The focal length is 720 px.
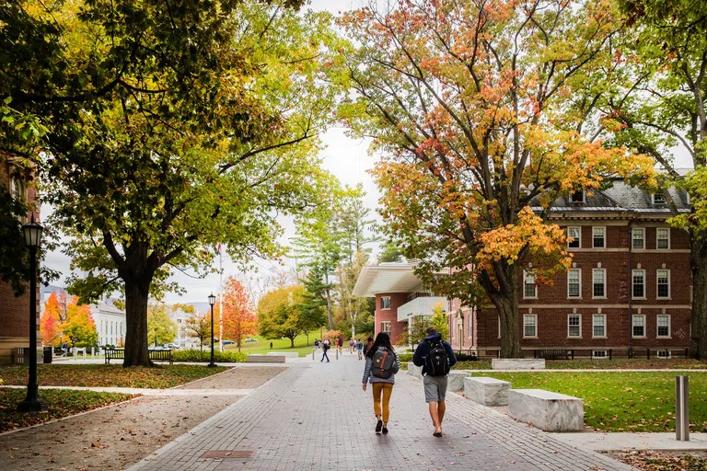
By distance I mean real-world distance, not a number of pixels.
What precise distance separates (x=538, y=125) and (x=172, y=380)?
18027mm

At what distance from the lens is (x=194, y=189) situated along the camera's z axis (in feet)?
73.9

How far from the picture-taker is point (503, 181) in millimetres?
31859

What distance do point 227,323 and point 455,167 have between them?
113ft

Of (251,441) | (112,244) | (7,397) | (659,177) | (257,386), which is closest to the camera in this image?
(251,441)

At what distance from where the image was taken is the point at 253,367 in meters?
37.8

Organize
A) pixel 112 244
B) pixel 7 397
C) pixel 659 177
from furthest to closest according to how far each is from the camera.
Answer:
1. pixel 659 177
2. pixel 112 244
3. pixel 7 397

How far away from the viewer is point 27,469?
28.6 feet

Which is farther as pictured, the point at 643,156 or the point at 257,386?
the point at 643,156

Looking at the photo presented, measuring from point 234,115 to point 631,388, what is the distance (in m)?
13.0

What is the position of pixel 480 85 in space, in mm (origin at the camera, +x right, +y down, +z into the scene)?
(5480, -6469, 30844)

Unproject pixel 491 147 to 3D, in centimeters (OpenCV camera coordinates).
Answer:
(598, -382, 3116)

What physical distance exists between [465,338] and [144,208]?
3937 cm

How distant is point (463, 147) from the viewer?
3381 cm

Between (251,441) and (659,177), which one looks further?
(659,177)

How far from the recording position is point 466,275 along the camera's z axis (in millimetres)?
35625

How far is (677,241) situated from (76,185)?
43.8 m

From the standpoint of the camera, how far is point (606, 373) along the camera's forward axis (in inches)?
1054

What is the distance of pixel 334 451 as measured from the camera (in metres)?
10.2

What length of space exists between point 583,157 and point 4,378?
2259 cm

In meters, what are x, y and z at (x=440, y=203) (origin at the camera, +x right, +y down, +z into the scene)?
(3.67, -1.34, 30.27)

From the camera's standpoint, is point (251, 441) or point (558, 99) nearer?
point (251, 441)

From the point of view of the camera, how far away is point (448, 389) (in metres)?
21.0
